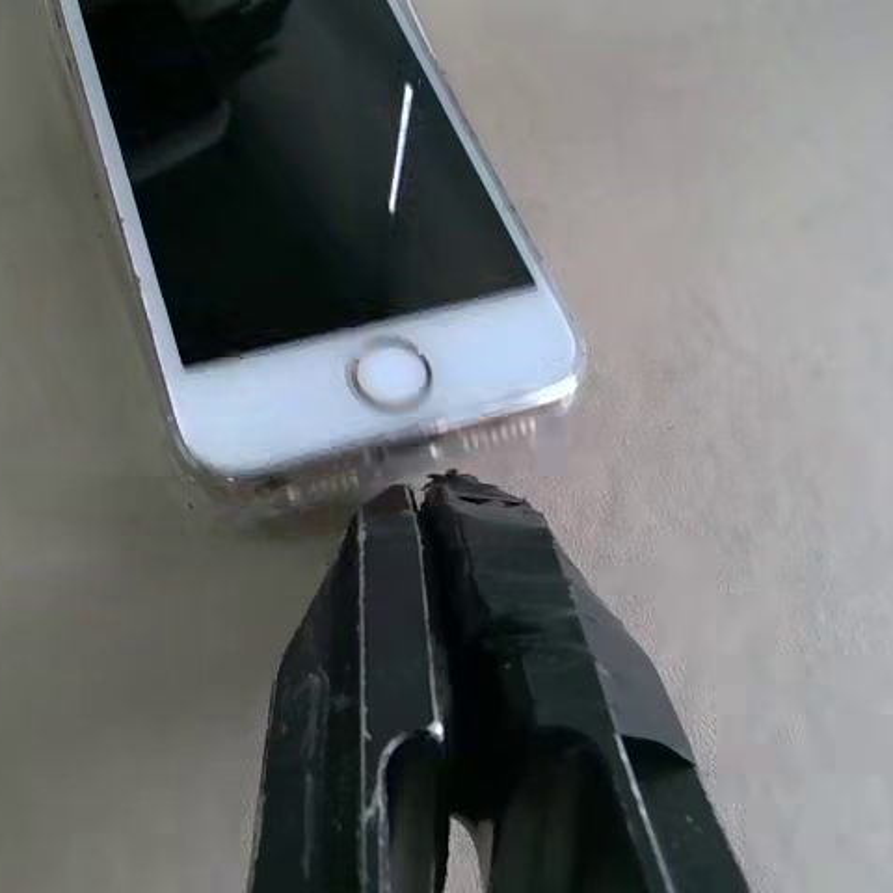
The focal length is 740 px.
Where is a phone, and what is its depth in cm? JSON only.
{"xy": [348, 296], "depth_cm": 10.2}
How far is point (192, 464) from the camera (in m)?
0.091
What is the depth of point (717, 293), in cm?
13.2
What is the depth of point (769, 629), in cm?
10.9
